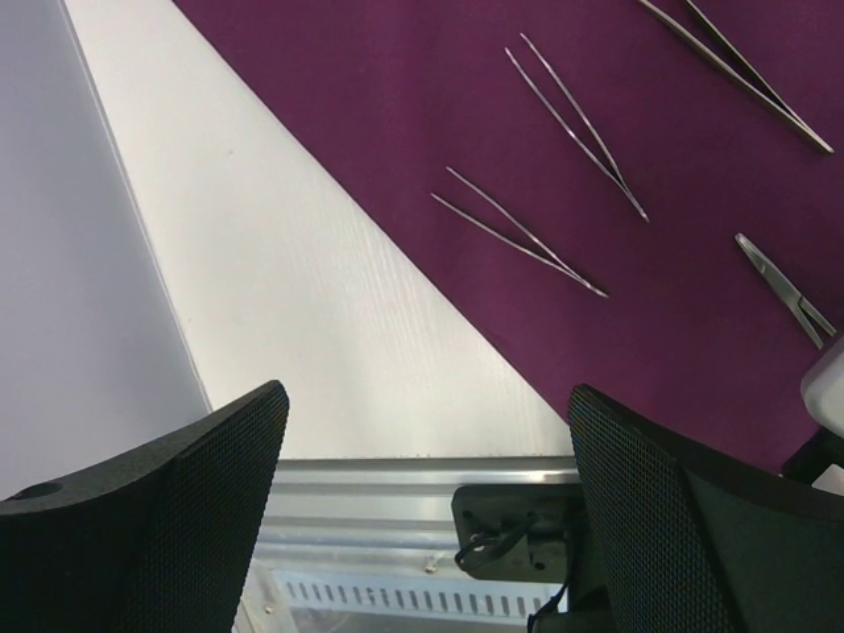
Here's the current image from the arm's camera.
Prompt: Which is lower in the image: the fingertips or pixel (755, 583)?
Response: Pixel (755, 583)

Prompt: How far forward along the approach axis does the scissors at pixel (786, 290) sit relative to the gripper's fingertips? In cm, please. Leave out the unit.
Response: 8.4

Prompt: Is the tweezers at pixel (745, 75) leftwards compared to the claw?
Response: No

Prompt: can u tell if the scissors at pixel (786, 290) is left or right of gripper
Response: right

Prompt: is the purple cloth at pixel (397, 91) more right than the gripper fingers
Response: No

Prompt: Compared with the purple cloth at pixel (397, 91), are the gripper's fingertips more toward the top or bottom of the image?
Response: Bottom

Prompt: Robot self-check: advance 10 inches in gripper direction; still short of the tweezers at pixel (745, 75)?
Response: No

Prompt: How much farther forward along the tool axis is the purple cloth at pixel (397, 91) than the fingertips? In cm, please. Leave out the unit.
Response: 16.1

